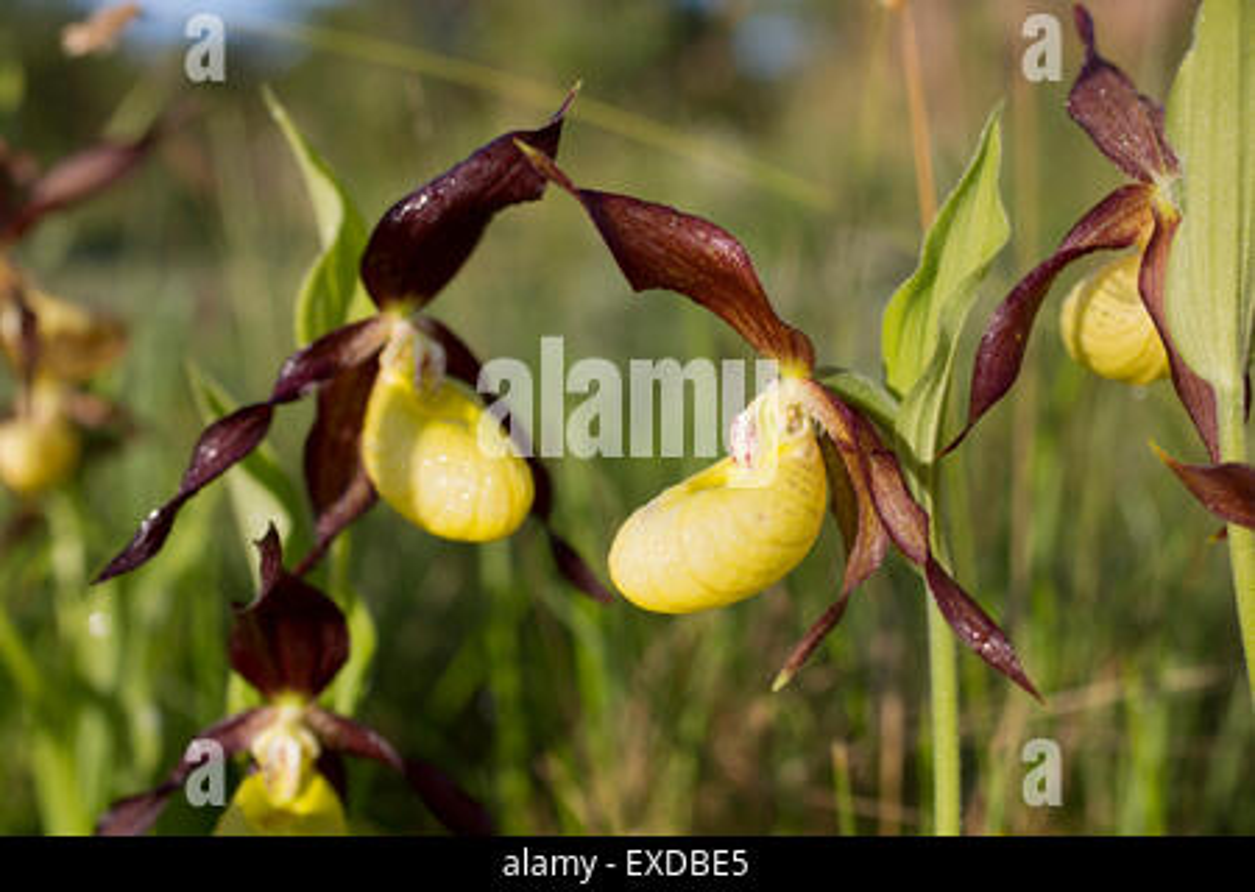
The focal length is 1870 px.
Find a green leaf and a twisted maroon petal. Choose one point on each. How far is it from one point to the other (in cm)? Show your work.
Green leaf: at (944, 294), depth ≈ 22.7 cm
Twisted maroon petal: at (252, 430), depth ≈ 25.7 cm
Gap across the image ≈ 9.1 cm
Depth gap = 25.7 − 22.7 = 3.0 cm
Total distance = √(gap across the image² + depth gap²) = √(9.1² + 3.0²) = 9.6 cm
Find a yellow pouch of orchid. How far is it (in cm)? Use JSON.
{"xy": [726, 522], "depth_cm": 24.2}
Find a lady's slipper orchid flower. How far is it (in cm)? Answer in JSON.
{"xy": [768, 452], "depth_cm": 25.2}
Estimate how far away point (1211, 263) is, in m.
0.220
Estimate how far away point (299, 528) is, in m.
0.285
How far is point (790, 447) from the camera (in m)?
0.251
